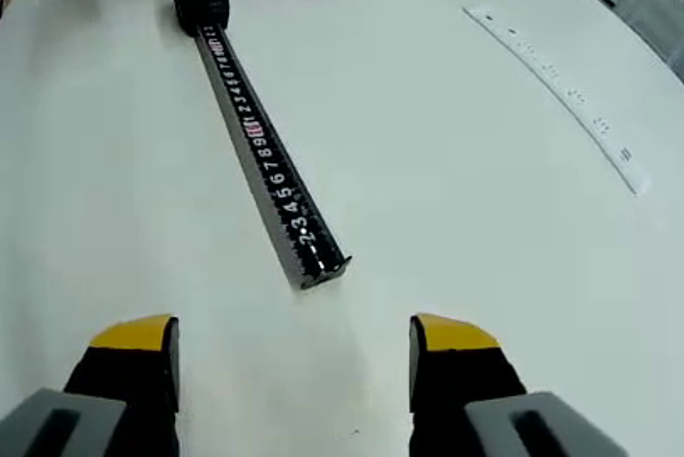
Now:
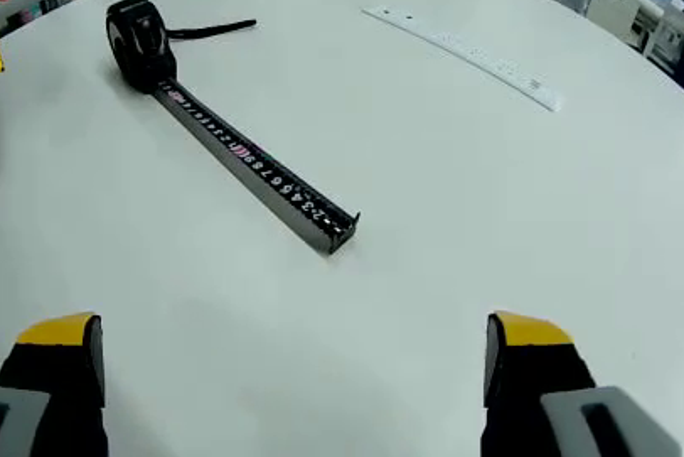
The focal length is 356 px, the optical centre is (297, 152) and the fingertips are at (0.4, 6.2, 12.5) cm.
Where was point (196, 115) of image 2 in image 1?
[226, 73]
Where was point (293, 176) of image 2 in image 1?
[298, 179]
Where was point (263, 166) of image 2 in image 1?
[271, 155]
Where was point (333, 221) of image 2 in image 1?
[320, 253]
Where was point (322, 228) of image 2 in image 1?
[302, 258]
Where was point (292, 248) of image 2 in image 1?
[267, 266]
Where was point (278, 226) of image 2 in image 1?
[262, 234]
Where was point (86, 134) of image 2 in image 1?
[113, 62]
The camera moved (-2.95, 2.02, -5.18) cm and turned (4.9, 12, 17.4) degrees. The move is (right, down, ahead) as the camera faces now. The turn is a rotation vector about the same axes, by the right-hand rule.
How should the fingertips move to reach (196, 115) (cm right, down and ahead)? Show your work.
Match in image 1: (226, 73)
Lens distortion: small
Corrected for the turn = (226, 73) rotated by (-4.9, -12, -17.4) degrees = (129, 137)
Disparity in x = 129 - 196 = -67 px
Pixels from centre = 129 - 297 = -168 px
Depth = (focal length · move right - pixels from centre · move ahead) / disparity = (356 · (-2.95) - (-168) · (-5.18)) / (-67) = (-1050.2 - 870.24) / (-67) = -1920.44 / (-67) = 28.7 cm
Right of the camera ≈ -8.4 cm
Down from the camera ≈ -3.0 cm
Offset = (right, down, depth) - fingertips = (-8.4, -3.0, 28.7) - (0.4, 6.2, 12.5) = (-8.8, -9.2, 16.2) cm
Between the fingers? no
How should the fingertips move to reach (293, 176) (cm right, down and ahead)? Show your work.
Match in image 1: (298, 179)
Lens distortion: small
Corrected for the turn = (298, 179) rotated by (-4.9, -12, -17.4) degrees = (236, 220)
Disparity in x = 236 - 293 = -57 px
Pixels from centre = 236 - 297 = -61 px
Depth = (focal length · move right - pixels from centre · move ahead) / disparity = (356 · (-2.95) - (-61) · (-5.18)) / (-57) = (-1050.2 - 315.98) / (-57) = -1366.18 / (-57) = 24.0 cm
Right of the camera = (x - centre x) · depth / focal length = (293 - 297) · 24.0 / 356 = -0.3 cm
Down from the camera = (y - centre y) · depth / focal length = (176 - 152) · 24.0 / 356 = 1.6 cm
Offset = (right, down, depth) - fingertips = (-0.3, 1.6, 24.0) - (0.4, 6.2, 12.5) = (-0.7, -4.6, 11.5) cm
Between the fingers? no
